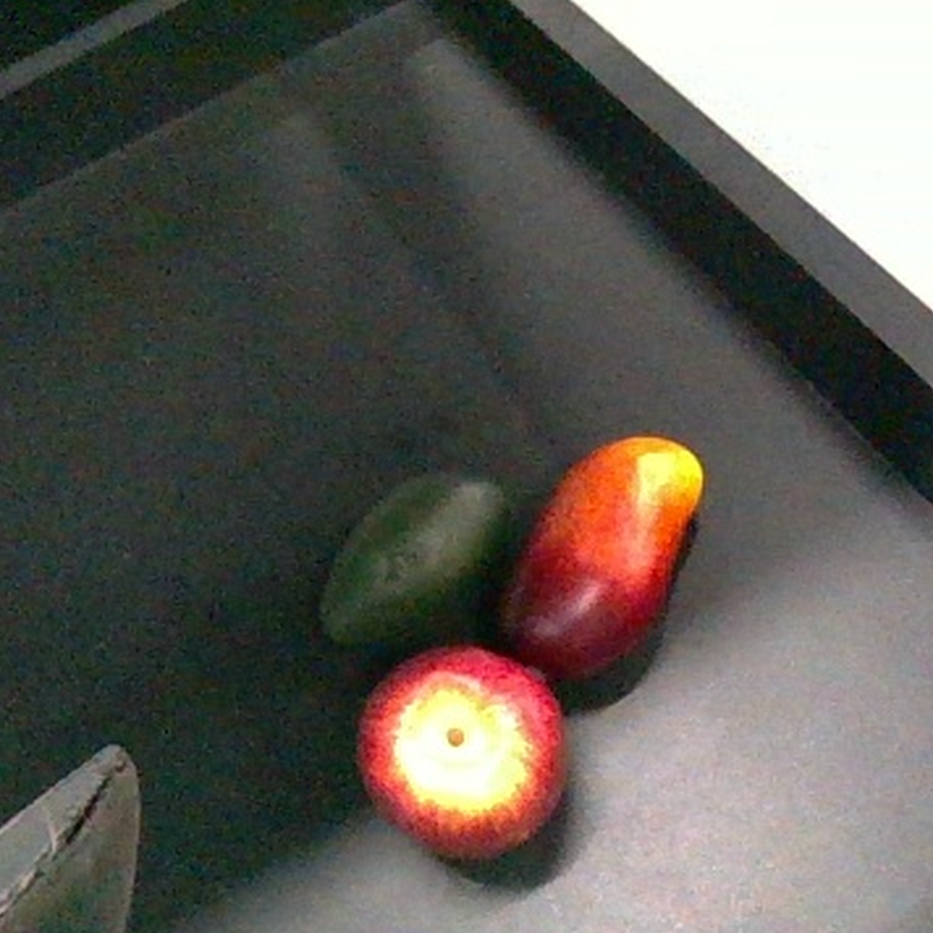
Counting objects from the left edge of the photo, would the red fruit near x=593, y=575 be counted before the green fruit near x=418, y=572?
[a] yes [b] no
[b] no
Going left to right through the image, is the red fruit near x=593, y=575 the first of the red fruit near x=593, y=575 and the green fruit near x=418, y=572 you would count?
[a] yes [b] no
[b] no
